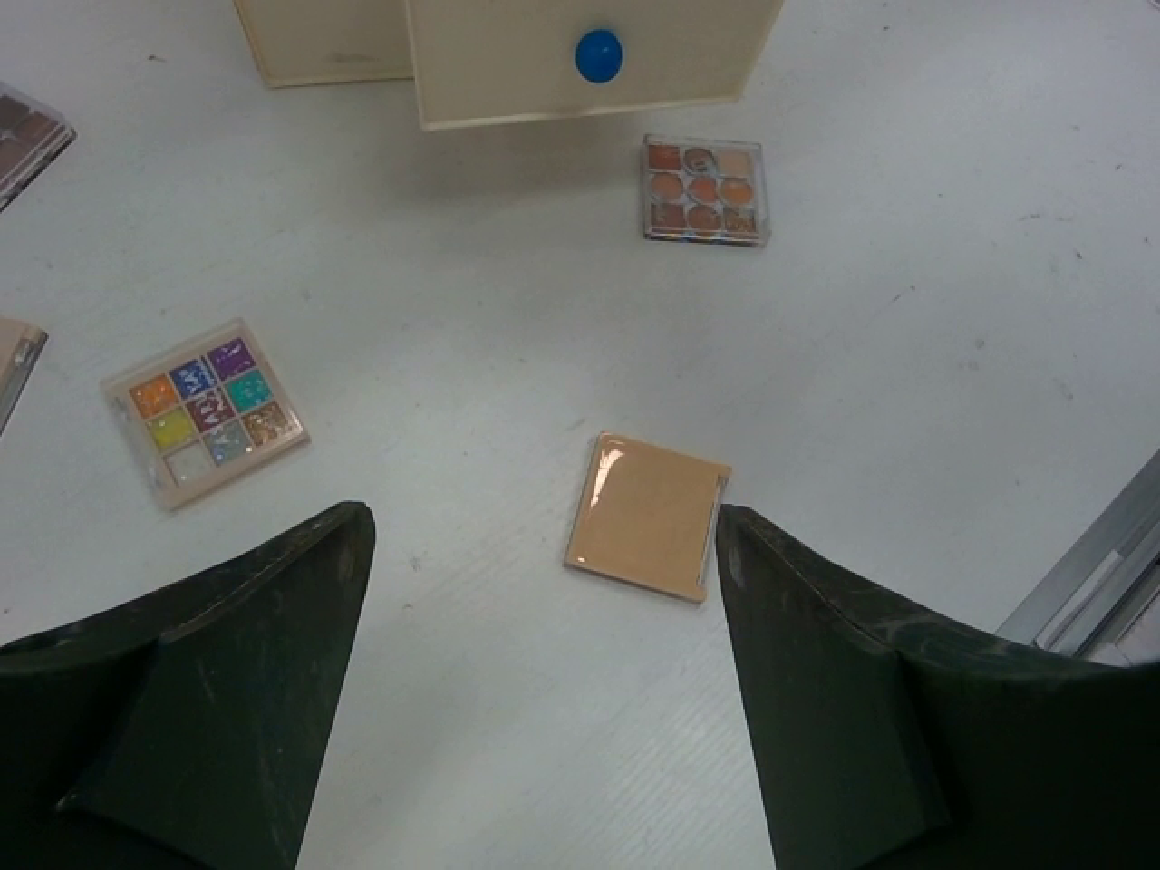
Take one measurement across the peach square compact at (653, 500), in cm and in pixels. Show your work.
True span ≈ 6.7 cm
Edge pixels: (633, 584), (666, 450)
Apparent span = √((666 - 633)² + (584 - 450)²) = 138 px
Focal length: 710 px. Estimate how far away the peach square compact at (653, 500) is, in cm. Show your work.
Depth = focal length × true span / apparent span = 710 × 6.7 / 138 = 34.5 cm
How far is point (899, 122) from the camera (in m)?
0.45
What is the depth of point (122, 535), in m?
0.32
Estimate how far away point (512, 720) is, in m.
0.31
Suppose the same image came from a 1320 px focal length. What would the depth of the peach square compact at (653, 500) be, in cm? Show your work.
Depth = focal length × true span / apparent span = 1320 × 6.7 / 138 = 64.1 cm
